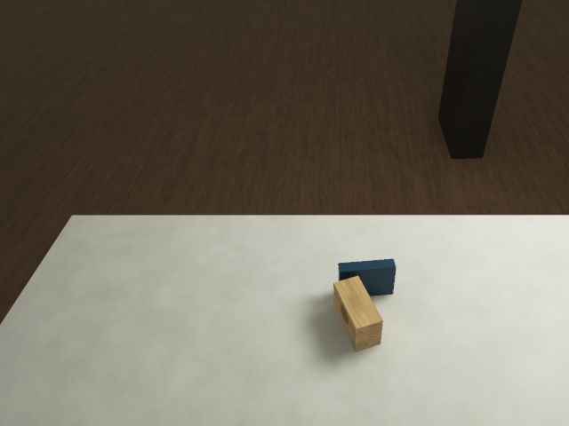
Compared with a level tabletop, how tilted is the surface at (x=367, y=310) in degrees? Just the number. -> 0
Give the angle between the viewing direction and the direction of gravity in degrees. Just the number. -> 48
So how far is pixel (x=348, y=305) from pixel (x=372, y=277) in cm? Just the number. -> 6.8
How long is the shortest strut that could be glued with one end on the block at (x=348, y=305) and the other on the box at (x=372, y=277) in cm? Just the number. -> 0.4
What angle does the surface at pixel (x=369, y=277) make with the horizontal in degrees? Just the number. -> 90
